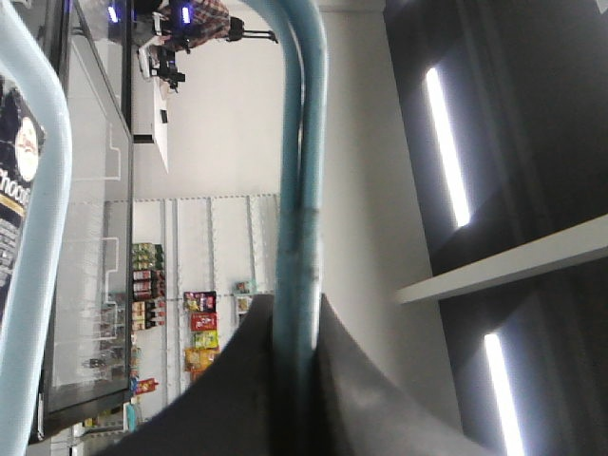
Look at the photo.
* **which farther pixel (263, 397) or the basket located at (306, 171):** The basket located at (306, 171).
* **pixel (127, 442) distance from pixel (263, 397):** 22 mm.
* **further back: pixel (349, 353) or pixel (52, 99):** Pixel (52, 99).
* **pixel (310, 312) compared to pixel (127, 442), nearer:** Pixel (127, 442).
* **depth reading for pixel (398, 437):** 64 mm.
* **pixel (296, 269) ↔ the basket located at (306, 171) distance:** 22 mm.
* **camera depth of pixel (296, 269):** 101 mm.
